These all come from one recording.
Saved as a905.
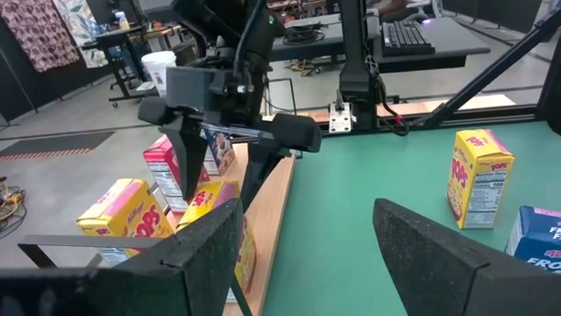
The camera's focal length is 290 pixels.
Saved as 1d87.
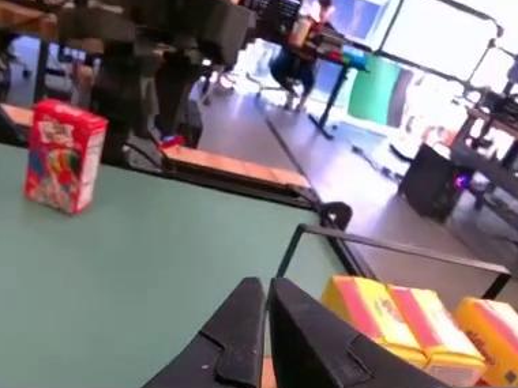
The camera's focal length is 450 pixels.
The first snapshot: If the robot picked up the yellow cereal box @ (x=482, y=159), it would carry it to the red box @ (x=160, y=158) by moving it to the left in the frame.
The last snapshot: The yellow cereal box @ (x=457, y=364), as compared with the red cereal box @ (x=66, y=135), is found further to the right in the image.
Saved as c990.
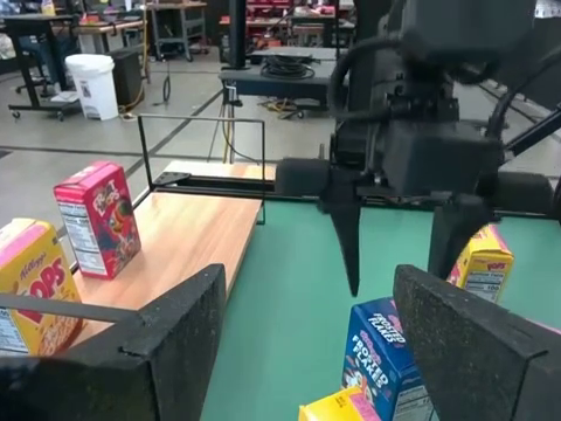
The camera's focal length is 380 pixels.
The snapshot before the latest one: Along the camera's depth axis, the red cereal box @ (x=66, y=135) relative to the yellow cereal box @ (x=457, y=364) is farther.
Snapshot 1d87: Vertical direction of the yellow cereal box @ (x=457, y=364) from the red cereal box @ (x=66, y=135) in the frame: down
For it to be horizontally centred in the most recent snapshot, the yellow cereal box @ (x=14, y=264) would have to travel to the right.
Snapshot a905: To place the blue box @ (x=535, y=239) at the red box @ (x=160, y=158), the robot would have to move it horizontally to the left in the image.
